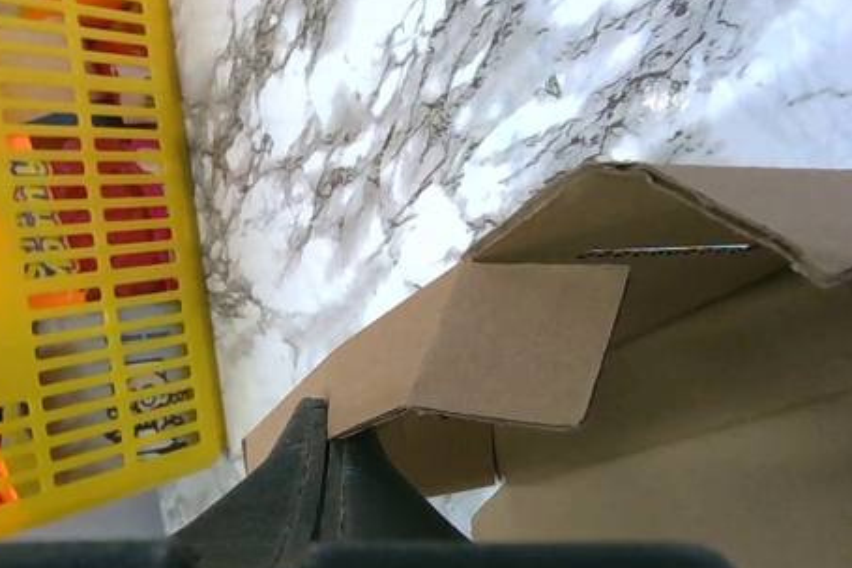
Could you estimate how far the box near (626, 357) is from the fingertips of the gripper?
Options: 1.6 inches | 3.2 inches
3.2 inches
